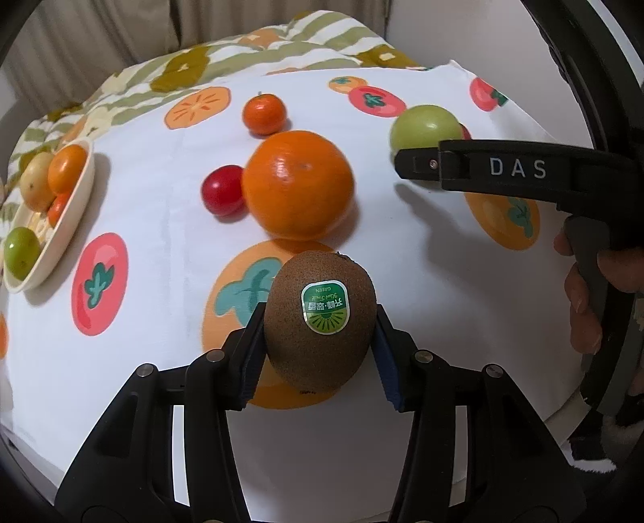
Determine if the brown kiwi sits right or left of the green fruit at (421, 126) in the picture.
Left.
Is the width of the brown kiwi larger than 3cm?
Yes.
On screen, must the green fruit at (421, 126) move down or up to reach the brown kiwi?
Down.
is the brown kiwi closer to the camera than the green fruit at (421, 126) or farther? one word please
Closer.
